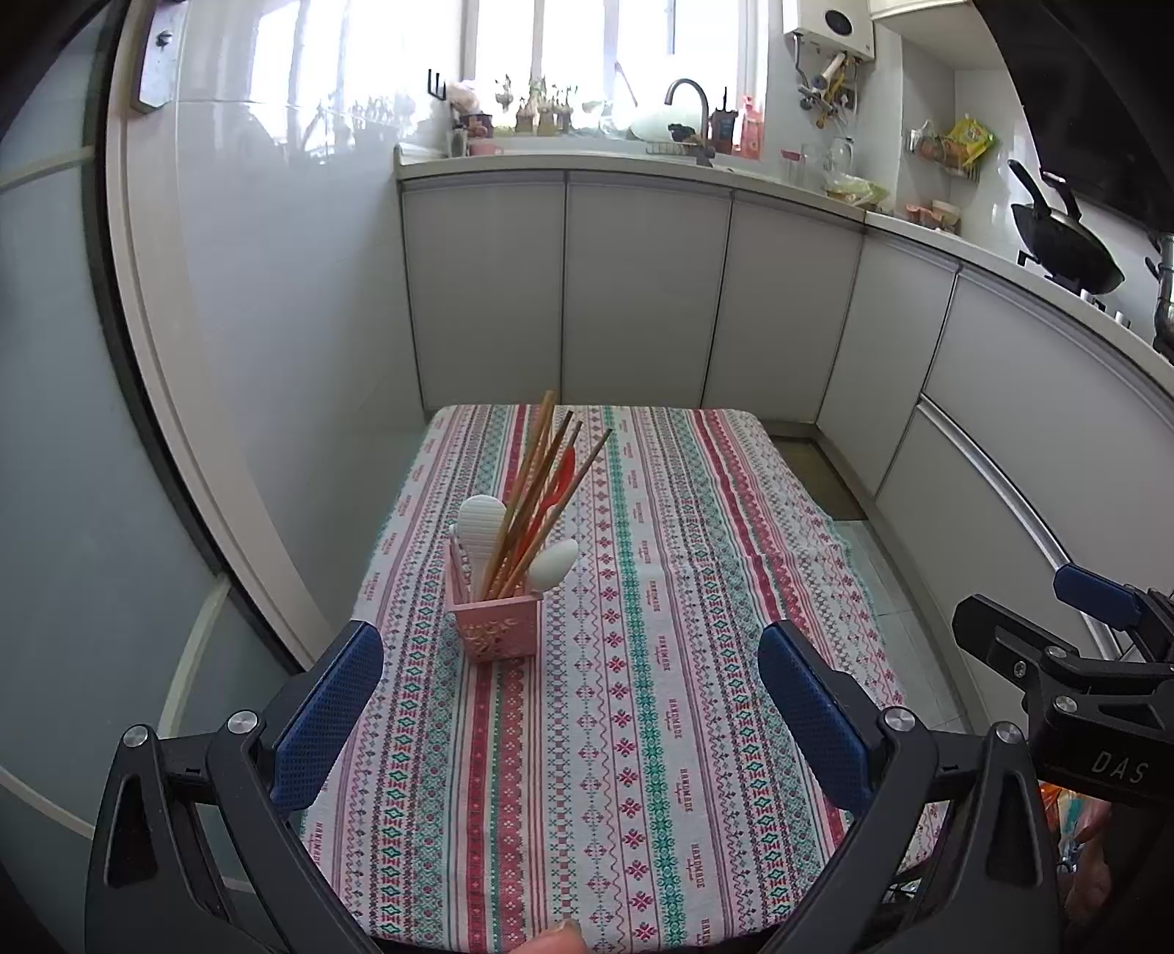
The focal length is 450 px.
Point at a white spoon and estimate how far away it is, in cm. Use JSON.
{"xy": [552, 564], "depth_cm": 33.8}
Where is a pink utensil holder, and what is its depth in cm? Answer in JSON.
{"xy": [495, 627], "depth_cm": 37.2}
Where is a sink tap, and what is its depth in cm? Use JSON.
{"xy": [703, 133], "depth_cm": 105.0}
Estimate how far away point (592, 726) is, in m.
0.362
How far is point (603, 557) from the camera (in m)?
0.525
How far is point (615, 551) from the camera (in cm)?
53.3
